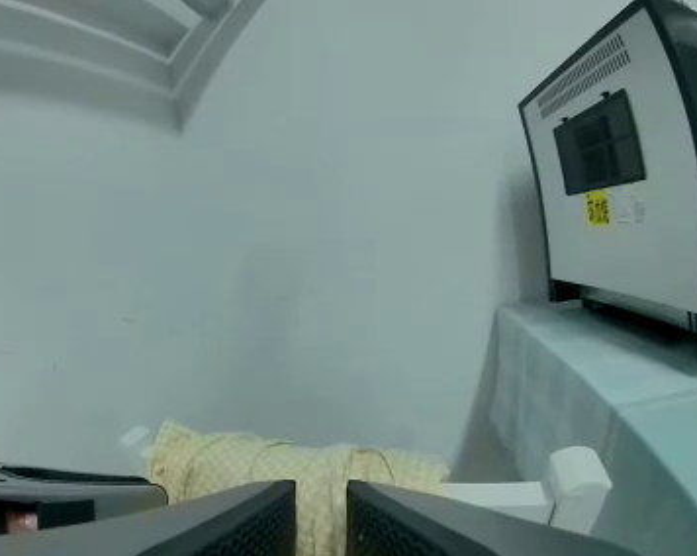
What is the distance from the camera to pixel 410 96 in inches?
32.01

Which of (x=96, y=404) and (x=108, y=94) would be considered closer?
(x=96, y=404)

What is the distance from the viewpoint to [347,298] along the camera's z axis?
91.8 centimetres

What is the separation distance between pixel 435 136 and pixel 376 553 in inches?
36.08

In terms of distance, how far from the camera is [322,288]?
93.6 cm

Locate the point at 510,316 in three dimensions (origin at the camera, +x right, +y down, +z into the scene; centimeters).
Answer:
(40.4, 8.3, 69.6)

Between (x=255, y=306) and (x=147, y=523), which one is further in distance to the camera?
(x=255, y=306)

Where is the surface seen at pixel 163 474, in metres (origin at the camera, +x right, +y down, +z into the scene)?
(-0.133, 0.138, 0.157)

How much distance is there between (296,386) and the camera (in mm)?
993

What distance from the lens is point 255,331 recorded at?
1.01m

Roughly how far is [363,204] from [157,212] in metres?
0.65

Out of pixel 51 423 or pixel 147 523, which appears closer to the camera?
pixel 147 523

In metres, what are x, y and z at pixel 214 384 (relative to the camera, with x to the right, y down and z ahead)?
(-0.463, 0.358, 0.905)

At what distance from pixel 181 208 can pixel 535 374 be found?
113.3cm

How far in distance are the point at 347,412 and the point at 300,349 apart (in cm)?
27.7

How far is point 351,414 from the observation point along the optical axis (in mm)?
951

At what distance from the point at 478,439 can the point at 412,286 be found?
1.812 feet

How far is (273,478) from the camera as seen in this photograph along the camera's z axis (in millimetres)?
146

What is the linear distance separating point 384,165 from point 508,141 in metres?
0.35

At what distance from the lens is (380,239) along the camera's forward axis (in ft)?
2.88

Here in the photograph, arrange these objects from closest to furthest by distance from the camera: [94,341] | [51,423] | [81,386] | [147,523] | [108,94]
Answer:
1. [147,523]
2. [51,423]
3. [81,386]
4. [94,341]
5. [108,94]

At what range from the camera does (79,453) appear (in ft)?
1.42

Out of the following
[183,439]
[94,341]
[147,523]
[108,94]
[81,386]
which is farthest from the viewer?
[108,94]
